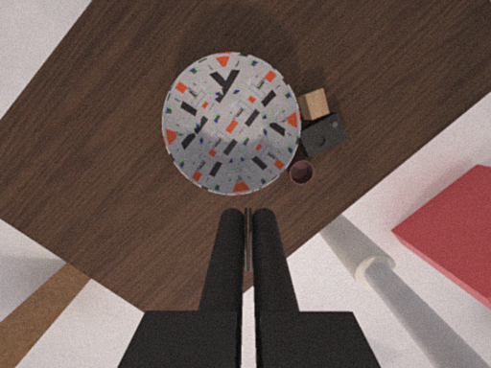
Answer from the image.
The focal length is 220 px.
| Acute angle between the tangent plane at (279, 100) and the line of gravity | 27 degrees |
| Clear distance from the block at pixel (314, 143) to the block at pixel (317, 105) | 0.007 m |
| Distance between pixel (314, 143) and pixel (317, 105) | 0.059 m |
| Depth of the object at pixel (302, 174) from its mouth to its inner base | 0.025 m |
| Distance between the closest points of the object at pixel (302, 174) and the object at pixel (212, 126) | 0.037 m |
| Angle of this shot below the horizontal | 72 degrees |
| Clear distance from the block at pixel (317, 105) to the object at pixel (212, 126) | 0.035 m |
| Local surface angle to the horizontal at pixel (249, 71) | 64 degrees |
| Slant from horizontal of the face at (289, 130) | 67 degrees |
